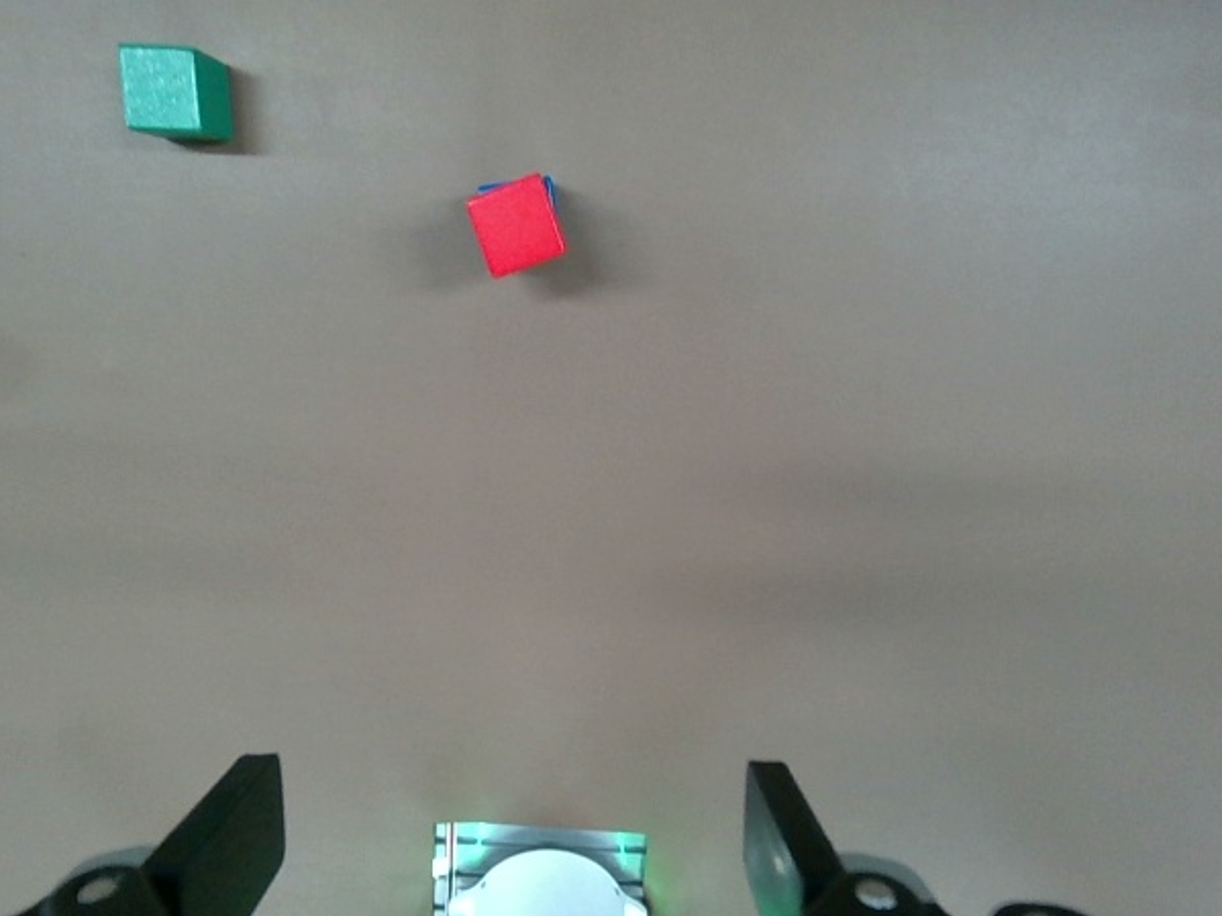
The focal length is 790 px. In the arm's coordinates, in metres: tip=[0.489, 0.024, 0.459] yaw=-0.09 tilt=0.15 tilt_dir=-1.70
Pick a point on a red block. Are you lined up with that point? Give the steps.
Red block: pixel (517, 225)
Spot straight below the gripper: (557, 409)
Offset right in the image ≈ -0.021 m
Offset up in the image ≈ 0.131 m
Image right, in the arm's axes = (cos(yaw), sin(yaw)) = (cos(-0.09), sin(-0.09)) = (0.996, -0.090)
Image up, in the arm's axes = (-sin(yaw), cos(yaw)) = (0.090, 0.996)
Move = offset right · image right + offset up · image up = -0.021 · (0.996, -0.090) + 0.131 · (0.090, 0.996) = (-0.009, 0.132) m
Target = tip + move = (0.489, 0.024) + (-0.009, 0.132) = (0.480, 0.156) m
Distance to move = √((-0.009)² + 0.132²) = 0.132 m
Lined up (within 0.02 m)? 0.132 ≥ 0.02, so no
